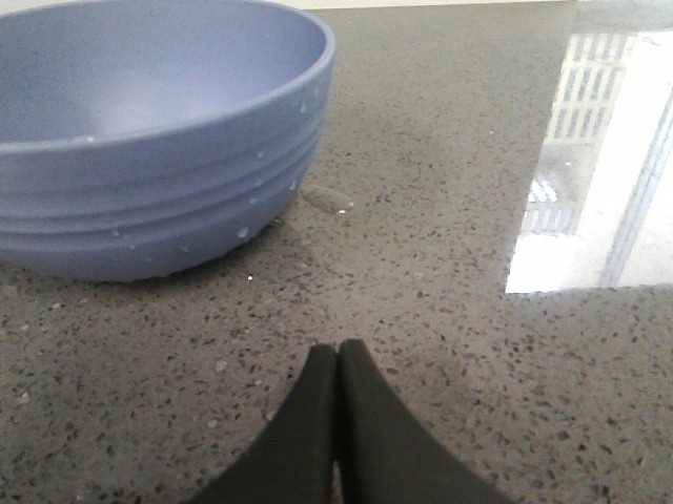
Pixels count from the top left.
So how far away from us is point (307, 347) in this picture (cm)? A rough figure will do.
16 cm

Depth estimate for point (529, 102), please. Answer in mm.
322 mm

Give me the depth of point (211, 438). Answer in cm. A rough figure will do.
14 cm

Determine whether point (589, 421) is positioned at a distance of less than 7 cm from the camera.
No

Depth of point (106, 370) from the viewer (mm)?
157 mm

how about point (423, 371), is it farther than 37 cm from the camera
No

